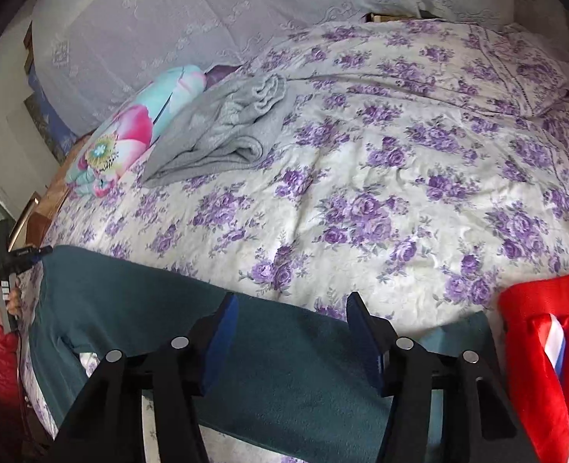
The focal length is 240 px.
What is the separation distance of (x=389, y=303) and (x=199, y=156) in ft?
0.987

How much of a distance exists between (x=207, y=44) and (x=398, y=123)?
0.590 metres

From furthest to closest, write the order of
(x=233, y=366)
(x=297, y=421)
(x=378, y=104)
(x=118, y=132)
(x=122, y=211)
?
(x=118, y=132)
(x=122, y=211)
(x=378, y=104)
(x=233, y=366)
(x=297, y=421)

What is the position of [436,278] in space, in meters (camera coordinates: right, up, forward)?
(0.112, -0.034, 0.147)

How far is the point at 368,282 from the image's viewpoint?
0.542 feet

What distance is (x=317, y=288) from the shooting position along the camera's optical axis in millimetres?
178

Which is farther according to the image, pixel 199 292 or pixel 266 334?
pixel 199 292

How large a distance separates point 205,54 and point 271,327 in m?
0.727

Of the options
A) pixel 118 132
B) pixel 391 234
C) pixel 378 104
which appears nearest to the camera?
pixel 391 234

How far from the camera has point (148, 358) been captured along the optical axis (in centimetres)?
6.5

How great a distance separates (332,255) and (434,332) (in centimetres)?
10.0

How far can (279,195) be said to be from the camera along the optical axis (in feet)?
0.832

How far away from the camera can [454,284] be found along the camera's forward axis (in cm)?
13.9

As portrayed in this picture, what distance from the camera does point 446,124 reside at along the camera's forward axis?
0.761 ft

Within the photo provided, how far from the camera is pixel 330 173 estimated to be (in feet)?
0.795

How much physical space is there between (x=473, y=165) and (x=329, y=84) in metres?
0.271

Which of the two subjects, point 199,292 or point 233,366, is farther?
point 199,292

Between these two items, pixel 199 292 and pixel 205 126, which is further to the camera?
pixel 205 126

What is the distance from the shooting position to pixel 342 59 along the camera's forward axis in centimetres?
33.5

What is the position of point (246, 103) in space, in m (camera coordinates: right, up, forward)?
(-0.053, 0.174, 0.288)

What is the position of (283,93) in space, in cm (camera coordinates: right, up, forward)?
(-0.4, 21.4, 32.6)

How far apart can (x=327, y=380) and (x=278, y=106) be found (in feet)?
1.114

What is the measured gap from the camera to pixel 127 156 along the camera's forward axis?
1.383 ft
